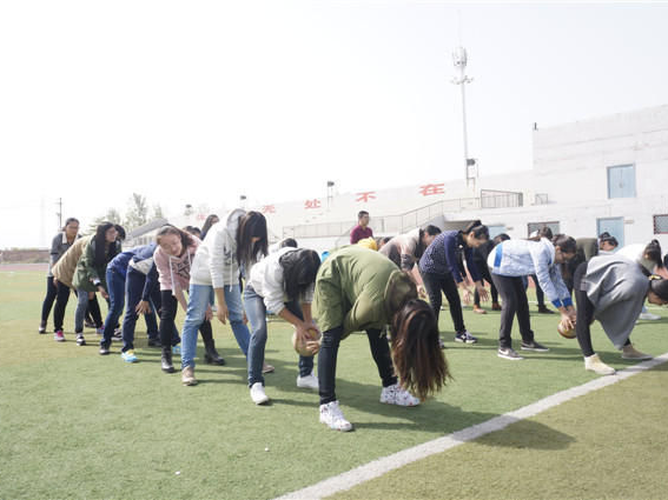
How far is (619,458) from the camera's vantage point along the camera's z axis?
2901 millimetres

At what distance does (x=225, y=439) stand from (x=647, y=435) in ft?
9.61

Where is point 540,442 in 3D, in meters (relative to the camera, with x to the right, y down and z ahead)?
(1.38, 1.29, 3.14)

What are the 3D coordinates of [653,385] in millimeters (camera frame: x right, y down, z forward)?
(2991, 1269, 4362)

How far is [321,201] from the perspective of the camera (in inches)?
1858

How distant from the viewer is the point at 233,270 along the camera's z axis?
16.1 ft

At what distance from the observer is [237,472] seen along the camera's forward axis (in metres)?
2.85

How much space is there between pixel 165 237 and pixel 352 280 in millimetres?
2567

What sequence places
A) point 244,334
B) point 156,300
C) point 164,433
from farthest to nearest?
point 156,300 > point 244,334 > point 164,433

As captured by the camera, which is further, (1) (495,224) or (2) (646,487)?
(1) (495,224)

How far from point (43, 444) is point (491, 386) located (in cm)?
371

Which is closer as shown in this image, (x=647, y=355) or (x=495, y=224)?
(x=647, y=355)

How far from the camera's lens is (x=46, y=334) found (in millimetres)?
8272

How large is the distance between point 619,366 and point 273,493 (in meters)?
4.27

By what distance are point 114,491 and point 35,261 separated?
69.3 m

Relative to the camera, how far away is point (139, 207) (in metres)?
76.3

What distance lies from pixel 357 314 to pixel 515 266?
319cm

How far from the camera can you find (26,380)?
519cm

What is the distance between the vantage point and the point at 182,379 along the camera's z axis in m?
5.05

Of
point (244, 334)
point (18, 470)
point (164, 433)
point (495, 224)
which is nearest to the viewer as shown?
point (18, 470)

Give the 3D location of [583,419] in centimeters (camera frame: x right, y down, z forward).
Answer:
(190, 129, 355)

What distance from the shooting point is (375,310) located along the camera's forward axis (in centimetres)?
323
